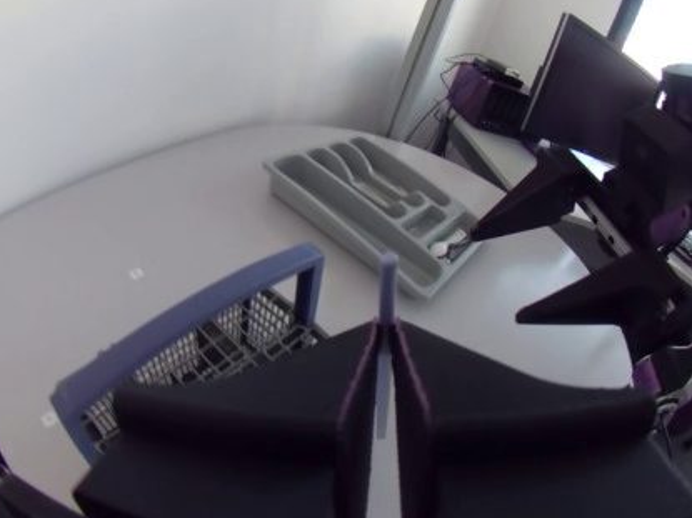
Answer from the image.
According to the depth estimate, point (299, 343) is 31.7 centimeters from the camera.
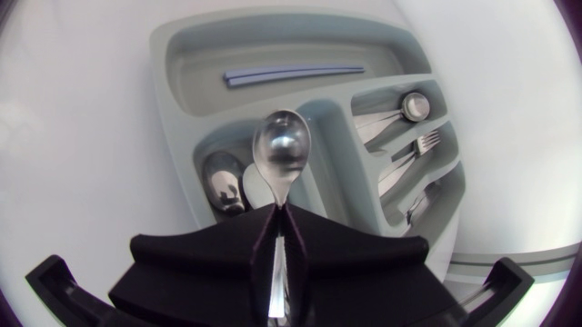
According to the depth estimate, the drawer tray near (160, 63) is 10.9 centimeters from the camera.
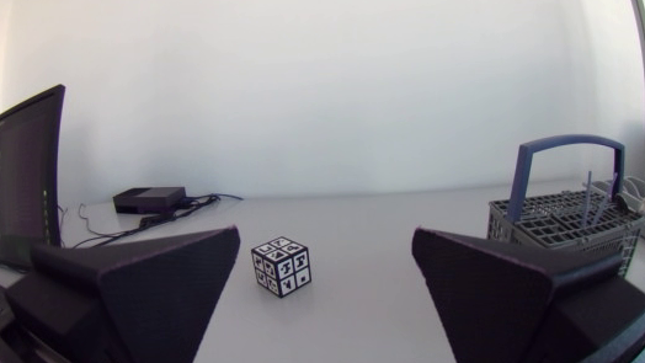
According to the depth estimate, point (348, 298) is 36.1 centimeters from the camera.
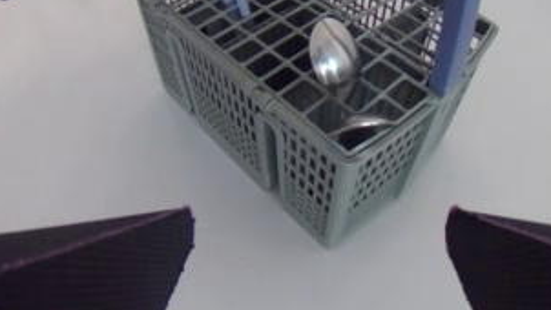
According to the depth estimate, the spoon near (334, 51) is 18.8 centimeters from the camera.
